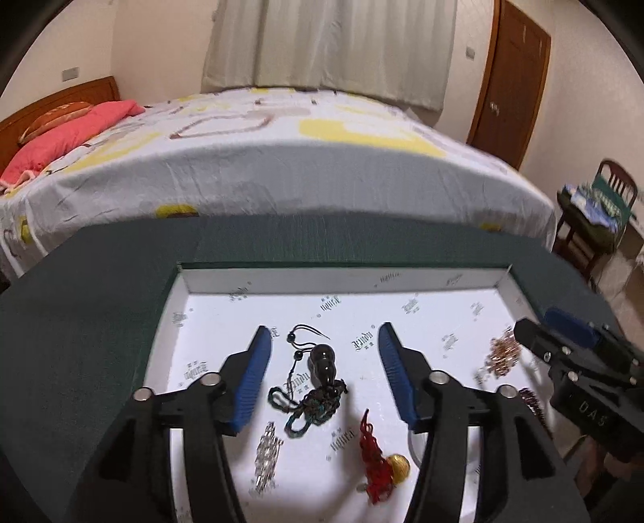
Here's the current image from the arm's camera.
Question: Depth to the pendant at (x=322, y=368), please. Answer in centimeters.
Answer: Around 14.9 cm.

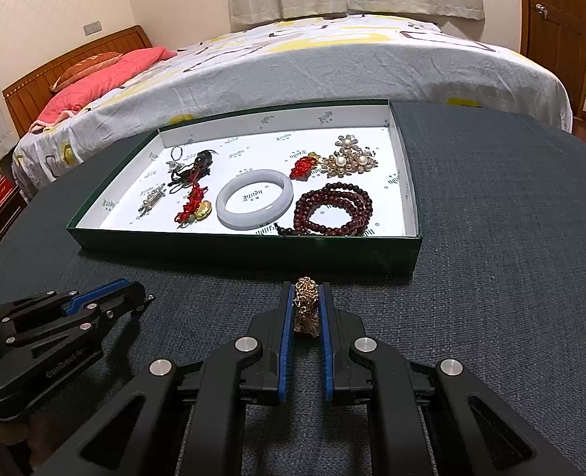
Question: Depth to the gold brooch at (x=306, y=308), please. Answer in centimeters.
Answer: Around 12.7 cm.

